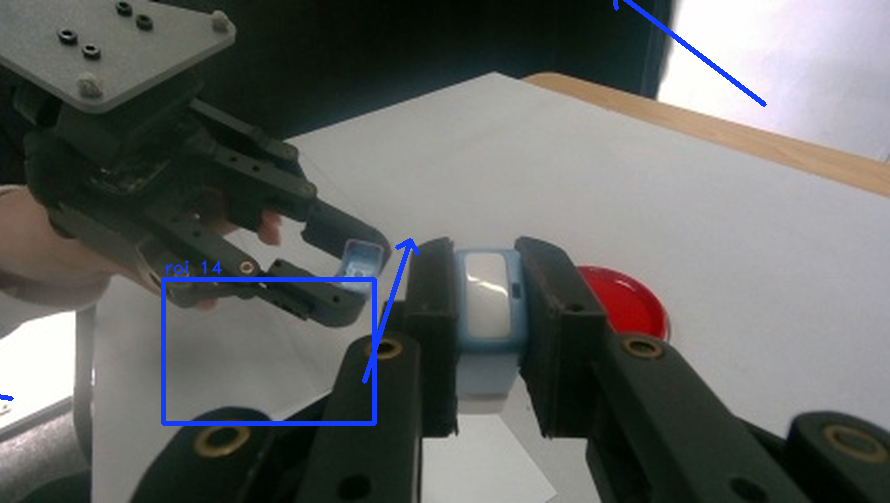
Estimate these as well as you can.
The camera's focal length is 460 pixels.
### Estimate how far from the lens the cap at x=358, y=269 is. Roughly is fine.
8 in

